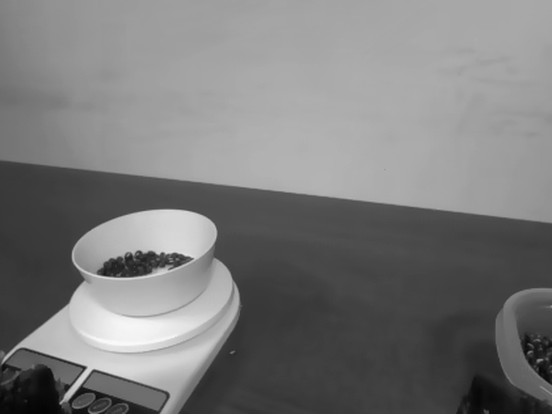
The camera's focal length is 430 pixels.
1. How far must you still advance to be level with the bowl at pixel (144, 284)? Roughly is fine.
8 inches
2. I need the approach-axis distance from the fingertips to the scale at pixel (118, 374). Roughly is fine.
7 inches
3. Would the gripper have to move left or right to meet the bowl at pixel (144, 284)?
left
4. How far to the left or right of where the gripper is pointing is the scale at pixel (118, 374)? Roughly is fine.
4 inches left
